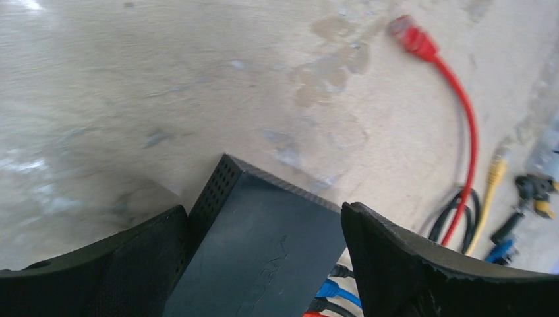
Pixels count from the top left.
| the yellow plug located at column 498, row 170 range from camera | 31.4 cm |
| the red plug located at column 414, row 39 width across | 1.7 cm |
